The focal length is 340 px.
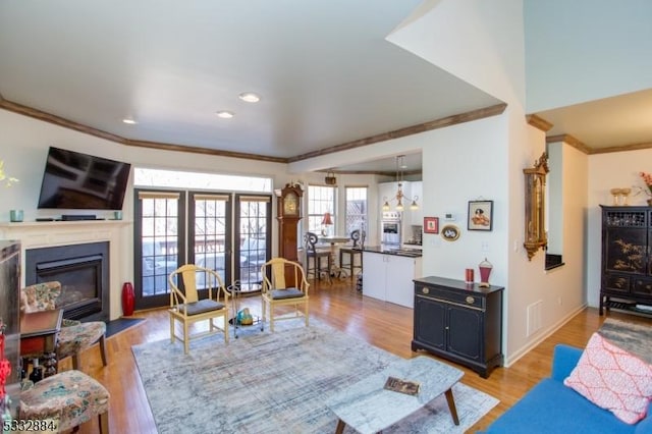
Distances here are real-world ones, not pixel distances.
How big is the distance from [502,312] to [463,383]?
88 centimetres

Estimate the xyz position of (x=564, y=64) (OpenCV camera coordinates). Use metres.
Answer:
(2.45, -1.56, 3.45)

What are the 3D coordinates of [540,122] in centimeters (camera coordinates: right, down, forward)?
(250, -110, 393)

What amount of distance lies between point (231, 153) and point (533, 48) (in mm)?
4729

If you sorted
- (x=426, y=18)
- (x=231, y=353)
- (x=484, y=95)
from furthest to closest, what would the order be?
1. (x=231, y=353)
2. (x=484, y=95)
3. (x=426, y=18)

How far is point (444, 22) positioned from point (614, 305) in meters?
5.20

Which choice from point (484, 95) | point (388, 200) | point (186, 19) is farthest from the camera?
point (388, 200)

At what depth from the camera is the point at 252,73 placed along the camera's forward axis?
2.69 metres

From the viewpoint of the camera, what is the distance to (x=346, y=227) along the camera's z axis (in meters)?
8.39

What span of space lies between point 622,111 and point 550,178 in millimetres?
1506

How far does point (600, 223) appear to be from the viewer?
5621mm

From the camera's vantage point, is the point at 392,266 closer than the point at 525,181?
No

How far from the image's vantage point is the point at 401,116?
12.7 ft

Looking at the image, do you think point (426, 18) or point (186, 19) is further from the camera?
point (426, 18)

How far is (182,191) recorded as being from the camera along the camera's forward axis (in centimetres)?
571

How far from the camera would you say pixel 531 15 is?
371 cm

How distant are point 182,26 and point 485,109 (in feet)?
9.71

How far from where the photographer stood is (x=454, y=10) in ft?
9.07

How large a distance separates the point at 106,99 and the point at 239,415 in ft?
10.4

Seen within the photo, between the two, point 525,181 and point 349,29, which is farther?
point 525,181

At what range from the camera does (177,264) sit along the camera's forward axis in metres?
5.70

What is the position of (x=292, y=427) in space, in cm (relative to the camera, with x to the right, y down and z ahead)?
(-24, 154, 246)

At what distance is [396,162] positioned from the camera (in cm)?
713
